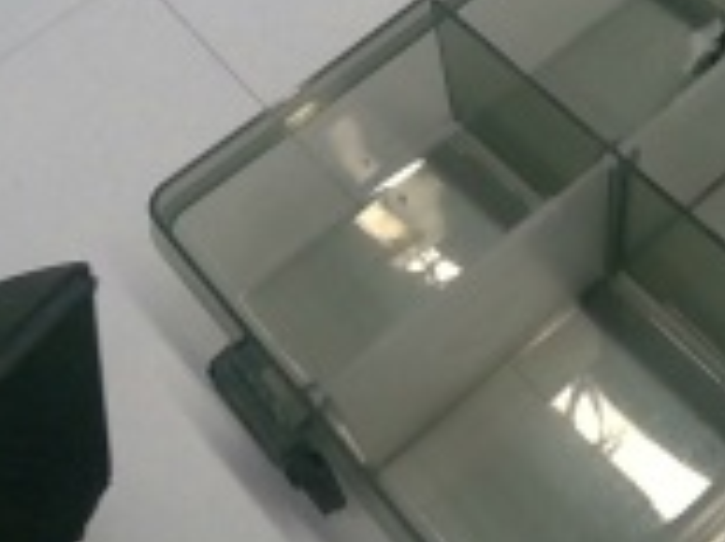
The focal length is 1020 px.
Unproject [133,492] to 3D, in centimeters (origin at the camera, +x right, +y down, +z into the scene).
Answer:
(-4.3, 4.3, 19.8)

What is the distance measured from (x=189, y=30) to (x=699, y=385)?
14.7 centimetres

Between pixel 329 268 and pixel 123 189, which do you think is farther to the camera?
pixel 123 189

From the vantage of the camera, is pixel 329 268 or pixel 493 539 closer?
pixel 493 539

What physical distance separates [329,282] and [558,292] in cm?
4.8

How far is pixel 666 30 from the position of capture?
8.74 inches

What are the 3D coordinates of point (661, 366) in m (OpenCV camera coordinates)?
(0.056, 0.018, 0.186)

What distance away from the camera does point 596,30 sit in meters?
0.226

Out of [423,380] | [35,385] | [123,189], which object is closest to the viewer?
[35,385]

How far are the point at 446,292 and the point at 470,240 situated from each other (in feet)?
0.170

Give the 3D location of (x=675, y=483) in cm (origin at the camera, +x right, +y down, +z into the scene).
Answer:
(5.6, 3.8, 17.7)

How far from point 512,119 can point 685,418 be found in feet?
0.209

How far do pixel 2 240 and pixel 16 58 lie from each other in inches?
2.05

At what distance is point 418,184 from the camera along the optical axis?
0.702ft

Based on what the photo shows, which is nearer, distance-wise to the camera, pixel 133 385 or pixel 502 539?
pixel 502 539

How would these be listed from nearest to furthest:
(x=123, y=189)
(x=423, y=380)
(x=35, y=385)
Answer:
(x=35, y=385) < (x=423, y=380) < (x=123, y=189)

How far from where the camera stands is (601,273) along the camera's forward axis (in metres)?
0.194

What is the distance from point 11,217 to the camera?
9.20 inches

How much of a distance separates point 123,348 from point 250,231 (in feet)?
0.158

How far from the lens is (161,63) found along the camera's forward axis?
0.247 m

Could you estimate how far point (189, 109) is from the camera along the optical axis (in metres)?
0.238

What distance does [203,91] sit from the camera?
240mm

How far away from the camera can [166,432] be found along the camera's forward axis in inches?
7.96
